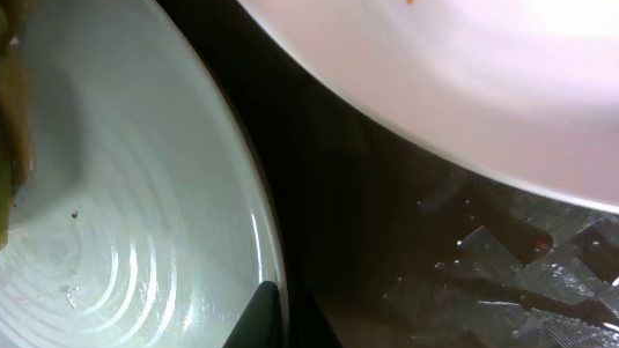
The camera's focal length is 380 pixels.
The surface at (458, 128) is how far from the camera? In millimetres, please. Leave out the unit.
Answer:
74
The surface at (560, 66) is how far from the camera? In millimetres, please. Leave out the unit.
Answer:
73
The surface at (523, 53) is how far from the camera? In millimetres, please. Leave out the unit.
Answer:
74
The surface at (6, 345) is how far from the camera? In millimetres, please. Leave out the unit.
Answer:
137
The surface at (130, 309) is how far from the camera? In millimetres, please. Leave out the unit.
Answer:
116
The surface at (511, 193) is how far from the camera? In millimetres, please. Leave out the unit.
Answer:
84
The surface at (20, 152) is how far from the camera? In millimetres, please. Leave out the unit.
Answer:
112
